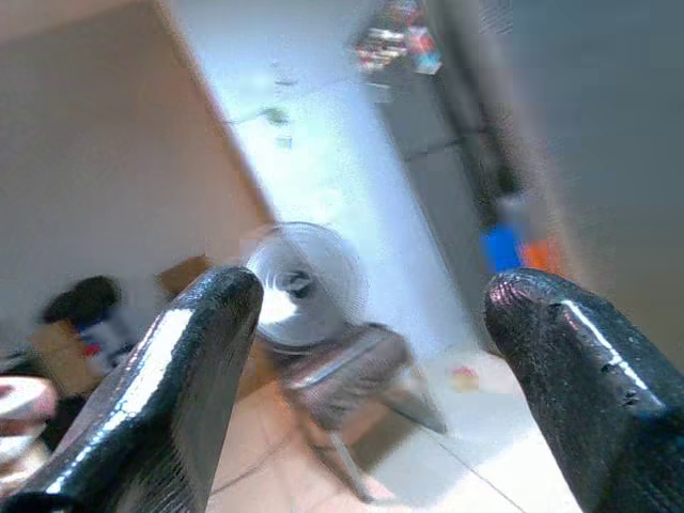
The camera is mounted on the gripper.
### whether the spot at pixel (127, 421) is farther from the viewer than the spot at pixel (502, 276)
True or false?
False.

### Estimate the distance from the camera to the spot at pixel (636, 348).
6 centimetres.

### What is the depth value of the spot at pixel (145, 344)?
7 centimetres.

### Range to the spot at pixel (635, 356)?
6 centimetres.

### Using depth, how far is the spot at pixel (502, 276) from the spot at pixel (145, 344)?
7 centimetres.

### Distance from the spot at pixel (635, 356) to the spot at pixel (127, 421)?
7 centimetres.

